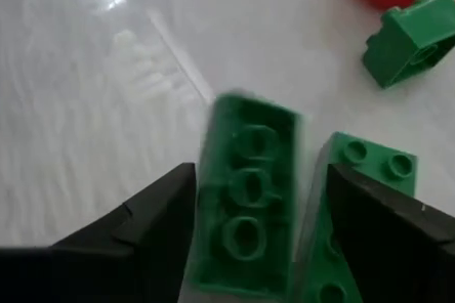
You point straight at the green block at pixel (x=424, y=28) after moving 6.6 cm right and 4.4 cm up.
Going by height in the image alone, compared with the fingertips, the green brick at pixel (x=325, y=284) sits lower.
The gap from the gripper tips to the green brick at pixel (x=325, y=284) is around 3.7 cm.
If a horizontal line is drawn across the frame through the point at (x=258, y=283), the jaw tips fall above it.
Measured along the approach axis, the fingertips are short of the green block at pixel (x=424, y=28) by 4.1 cm.
